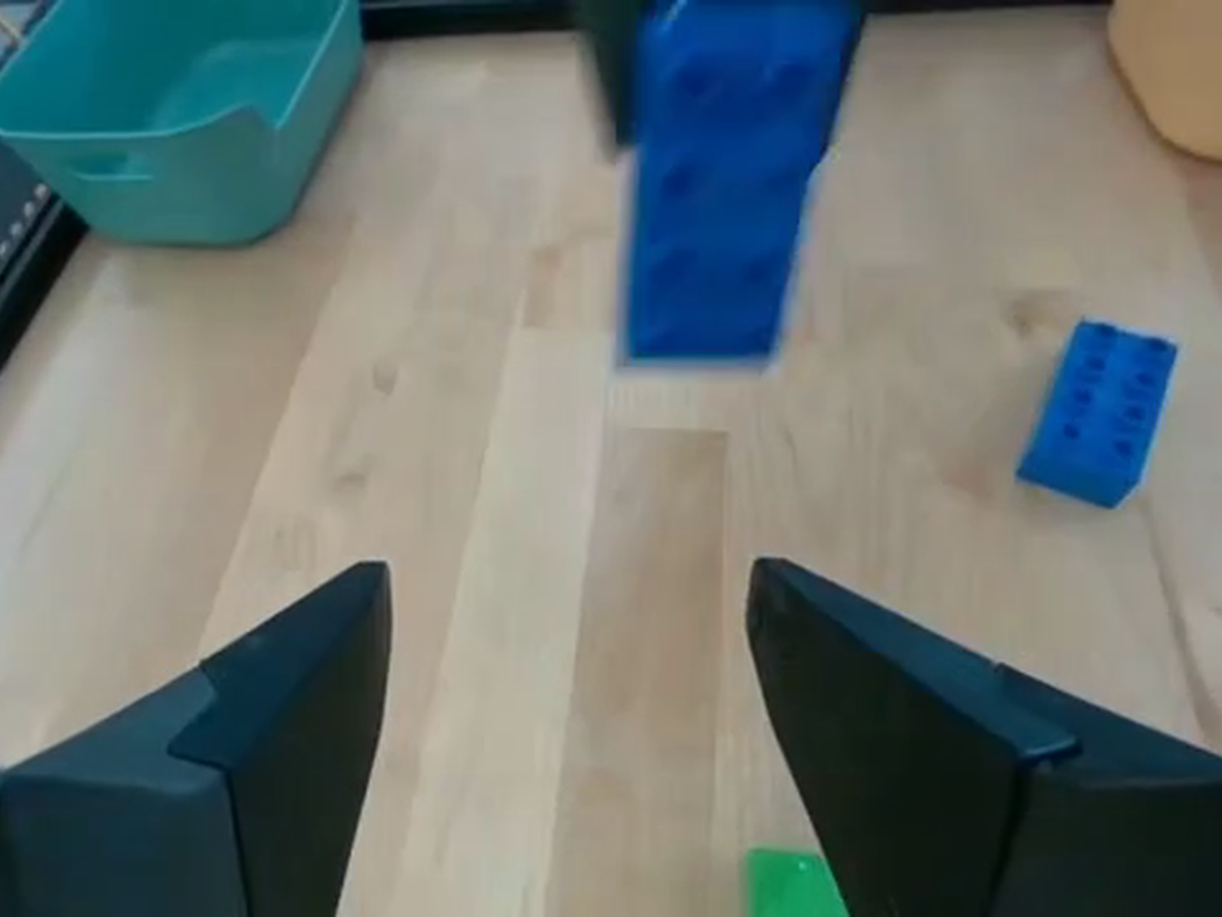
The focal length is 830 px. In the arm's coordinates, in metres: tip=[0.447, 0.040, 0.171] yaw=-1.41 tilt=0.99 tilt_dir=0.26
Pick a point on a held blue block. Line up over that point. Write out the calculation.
Held blue block: pixel (724, 179)
Where the gripper would land: (621, 866)
Gap right in the image: about 0.030 m
Gap up in the image: about 0.073 m
Image right, in the arm's axes = (cos(yaw), sin(yaw)) = (cos(-1.41), sin(-1.41)) = (0.160, -0.987)
Image up, in the arm's axes = (-sin(yaw), cos(yaw)) = (0.987, 0.160)
Move = gap right * image right + gap up * image up = 0.030 * (0.160, -0.987) + 0.073 * (0.987, 0.160) = (0.077, -0.018) m
New position = tip + move = (0.447, 0.040) + (0.077, -0.018) = (0.524, 0.022) m
Length of the move = sqrt(0.077^2 + (-0.018)^2) = 0.079 m
Lined up before moving (within 0.02 m)? 0.079 >= 0.02, so no
